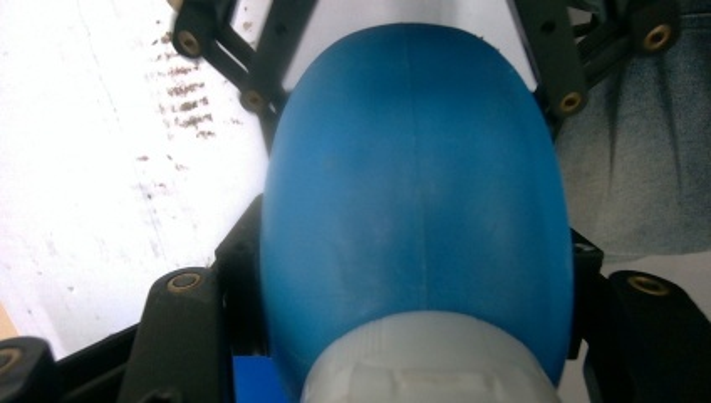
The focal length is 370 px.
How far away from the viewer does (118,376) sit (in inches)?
2.63

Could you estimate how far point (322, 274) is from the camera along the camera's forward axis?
65mm

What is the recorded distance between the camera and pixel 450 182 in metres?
0.065

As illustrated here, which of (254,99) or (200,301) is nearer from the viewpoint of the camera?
(200,301)

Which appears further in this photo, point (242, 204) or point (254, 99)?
point (242, 204)

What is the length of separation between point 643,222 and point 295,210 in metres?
0.395

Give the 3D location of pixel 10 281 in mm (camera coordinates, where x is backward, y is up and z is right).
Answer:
(-355, -78, -339)

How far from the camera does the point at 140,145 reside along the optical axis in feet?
0.908

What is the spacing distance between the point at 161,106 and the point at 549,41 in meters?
0.260

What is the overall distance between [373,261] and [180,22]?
0.084 metres

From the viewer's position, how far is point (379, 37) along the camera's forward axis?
78 millimetres

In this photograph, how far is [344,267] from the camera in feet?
0.212

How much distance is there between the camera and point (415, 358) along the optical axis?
0.173 ft

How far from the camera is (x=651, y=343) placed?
0.189 feet

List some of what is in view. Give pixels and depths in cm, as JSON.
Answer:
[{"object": "unlabelled blue bottle", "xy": [411, 209], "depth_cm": 6.5}]

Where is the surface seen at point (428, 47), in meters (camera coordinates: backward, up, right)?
(-0.075, 0.032, 0.015)

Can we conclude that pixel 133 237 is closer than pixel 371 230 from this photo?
No

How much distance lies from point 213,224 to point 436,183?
10.39 inches
